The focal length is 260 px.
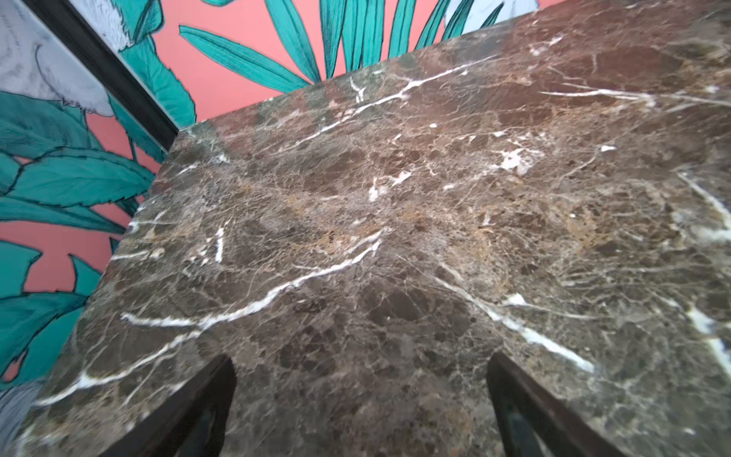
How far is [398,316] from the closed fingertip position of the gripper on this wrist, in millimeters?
73

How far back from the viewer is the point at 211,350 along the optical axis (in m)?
0.180

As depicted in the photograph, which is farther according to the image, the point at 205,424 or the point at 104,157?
the point at 104,157

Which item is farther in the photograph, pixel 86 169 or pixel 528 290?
pixel 86 169

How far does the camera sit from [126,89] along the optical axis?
38.1 cm

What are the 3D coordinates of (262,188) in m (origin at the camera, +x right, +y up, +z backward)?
(-0.100, 0.031, -0.271)

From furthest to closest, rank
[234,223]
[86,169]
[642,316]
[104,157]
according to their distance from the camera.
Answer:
[104,157]
[86,169]
[234,223]
[642,316]

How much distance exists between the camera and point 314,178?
10.22 inches

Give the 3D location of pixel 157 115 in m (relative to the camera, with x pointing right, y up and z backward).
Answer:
(-0.327, 0.159, -0.419)

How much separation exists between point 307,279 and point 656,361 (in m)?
0.195

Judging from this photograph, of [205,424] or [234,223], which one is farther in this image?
[234,223]

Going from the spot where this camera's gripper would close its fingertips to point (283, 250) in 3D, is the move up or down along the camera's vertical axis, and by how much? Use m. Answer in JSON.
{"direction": "up", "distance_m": 0.028}

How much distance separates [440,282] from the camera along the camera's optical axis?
0.168 m

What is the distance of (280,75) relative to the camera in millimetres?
410

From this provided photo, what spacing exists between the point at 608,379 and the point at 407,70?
1.115 feet

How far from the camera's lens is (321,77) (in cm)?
41.8

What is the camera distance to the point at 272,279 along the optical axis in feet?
0.663

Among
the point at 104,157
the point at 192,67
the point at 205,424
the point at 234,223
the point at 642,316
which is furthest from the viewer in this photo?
the point at 192,67

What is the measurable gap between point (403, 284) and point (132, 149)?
0.453 m

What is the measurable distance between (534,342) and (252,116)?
1.299 ft

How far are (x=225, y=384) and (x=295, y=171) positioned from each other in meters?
0.212

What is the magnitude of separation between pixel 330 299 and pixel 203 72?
40.3 centimetres

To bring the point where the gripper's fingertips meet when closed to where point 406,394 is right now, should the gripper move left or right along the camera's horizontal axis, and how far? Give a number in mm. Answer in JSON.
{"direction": "right", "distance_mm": 27}

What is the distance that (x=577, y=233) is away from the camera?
0.538ft

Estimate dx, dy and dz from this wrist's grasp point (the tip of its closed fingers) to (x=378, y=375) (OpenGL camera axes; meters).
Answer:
(0.012, -0.032, -0.052)

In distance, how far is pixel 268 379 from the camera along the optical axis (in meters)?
0.160

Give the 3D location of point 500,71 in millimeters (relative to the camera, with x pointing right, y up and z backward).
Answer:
(159, 155, -286)
